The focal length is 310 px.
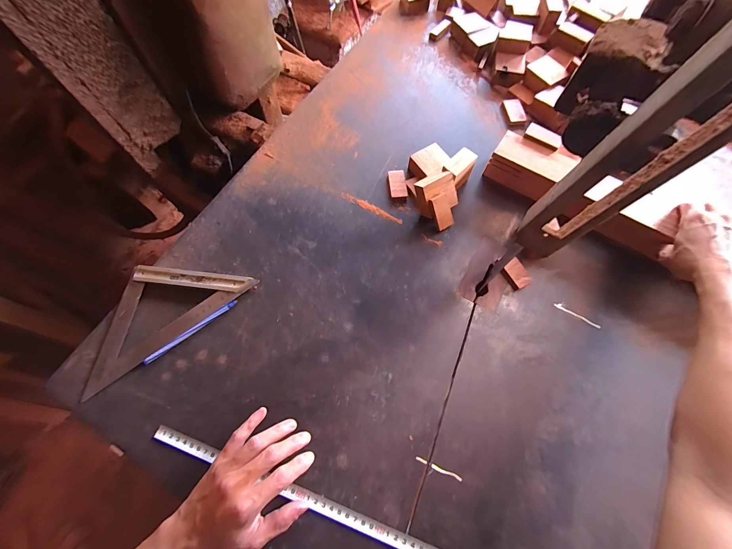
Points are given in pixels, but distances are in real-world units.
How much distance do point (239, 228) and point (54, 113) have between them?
77.4 cm

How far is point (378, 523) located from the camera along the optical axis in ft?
1.200

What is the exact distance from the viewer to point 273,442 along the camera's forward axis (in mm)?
357

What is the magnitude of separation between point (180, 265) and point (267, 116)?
0.600 metres

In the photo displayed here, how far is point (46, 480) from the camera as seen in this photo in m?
1.025

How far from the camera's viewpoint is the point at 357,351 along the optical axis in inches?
17.32

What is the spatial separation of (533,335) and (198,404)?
46.3 cm

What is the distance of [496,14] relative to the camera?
2.328 ft

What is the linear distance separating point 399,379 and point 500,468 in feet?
0.525

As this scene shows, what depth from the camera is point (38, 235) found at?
0.947 m

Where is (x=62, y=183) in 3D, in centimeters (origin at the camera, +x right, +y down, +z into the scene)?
(-87.1, -26.1, 90.1)

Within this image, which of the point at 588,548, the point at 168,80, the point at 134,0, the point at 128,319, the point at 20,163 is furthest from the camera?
the point at 20,163

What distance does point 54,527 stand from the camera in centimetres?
99.6

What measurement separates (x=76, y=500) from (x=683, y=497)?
1524 millimetres

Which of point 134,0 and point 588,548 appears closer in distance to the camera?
point 588,548

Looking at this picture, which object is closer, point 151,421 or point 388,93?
point 151,421

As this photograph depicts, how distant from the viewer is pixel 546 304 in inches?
18.23

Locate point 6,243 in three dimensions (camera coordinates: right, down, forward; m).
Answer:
(-1.025, -0.090, 0.895)

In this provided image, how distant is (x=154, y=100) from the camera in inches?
23.29

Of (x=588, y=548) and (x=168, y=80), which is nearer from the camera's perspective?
(x=588, y=548)

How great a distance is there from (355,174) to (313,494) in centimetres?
47.7

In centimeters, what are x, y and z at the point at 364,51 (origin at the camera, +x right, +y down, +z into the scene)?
(-0.3, -47.6, 67.1)

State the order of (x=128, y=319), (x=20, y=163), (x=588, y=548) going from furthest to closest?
1. (x=20, y=163)
2. (x=128, y=319)
3. (x=588, y=548)
